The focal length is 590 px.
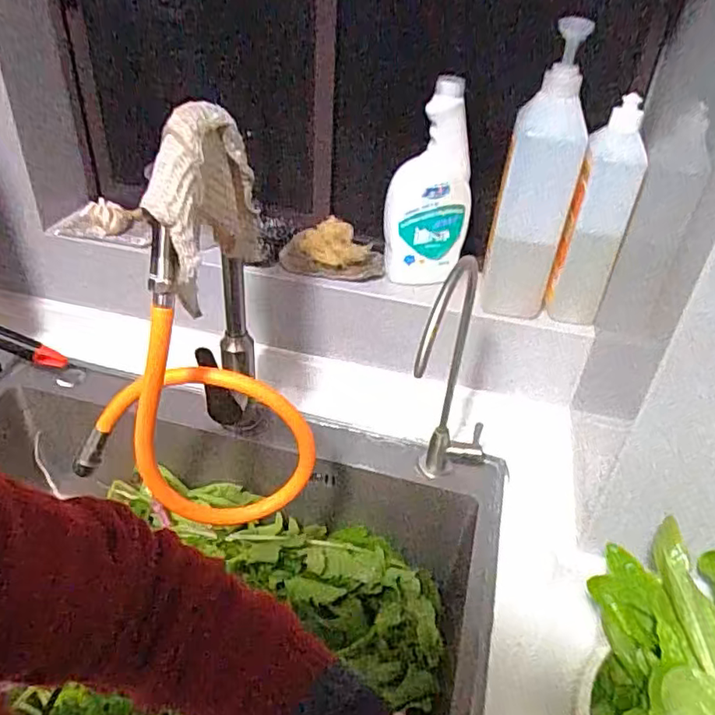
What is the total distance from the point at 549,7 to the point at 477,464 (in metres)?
0.498

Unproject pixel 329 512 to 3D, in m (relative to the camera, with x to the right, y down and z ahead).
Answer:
(-0.036, 0.203, 0.774)

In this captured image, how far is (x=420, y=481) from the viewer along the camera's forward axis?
72.0 cm

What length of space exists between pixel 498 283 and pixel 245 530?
17.88 inches

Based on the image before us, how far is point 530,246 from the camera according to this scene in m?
0.674

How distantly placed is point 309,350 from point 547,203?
1.229ft

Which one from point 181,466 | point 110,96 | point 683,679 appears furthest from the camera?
point 181,466

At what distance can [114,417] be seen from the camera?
23.18 inches

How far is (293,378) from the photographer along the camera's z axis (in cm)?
83.6

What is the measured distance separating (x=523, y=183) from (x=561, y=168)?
41 mm

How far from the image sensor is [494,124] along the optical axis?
0.650m

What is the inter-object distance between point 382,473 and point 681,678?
1.262 ft

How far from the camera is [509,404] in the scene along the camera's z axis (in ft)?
2.539

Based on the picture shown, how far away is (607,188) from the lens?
61.9 cm

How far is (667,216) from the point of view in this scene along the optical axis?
2.027 feet

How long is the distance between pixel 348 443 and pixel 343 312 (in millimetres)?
172

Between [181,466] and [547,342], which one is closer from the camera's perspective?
[547,342]

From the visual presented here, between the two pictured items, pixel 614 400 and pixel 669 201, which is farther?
pixel 614 400

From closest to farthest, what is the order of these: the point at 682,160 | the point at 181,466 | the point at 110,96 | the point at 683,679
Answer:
1. the point at 683,679
2. the point at 682,160
3. the point at 110,96
4. the point at 181,466

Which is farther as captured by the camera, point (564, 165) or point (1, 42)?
point (1, 42)

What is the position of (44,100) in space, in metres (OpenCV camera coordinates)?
(-0.454, -0.373, 0.855)

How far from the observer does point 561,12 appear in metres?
0.561

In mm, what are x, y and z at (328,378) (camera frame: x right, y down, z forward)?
(-41, 30, 829)
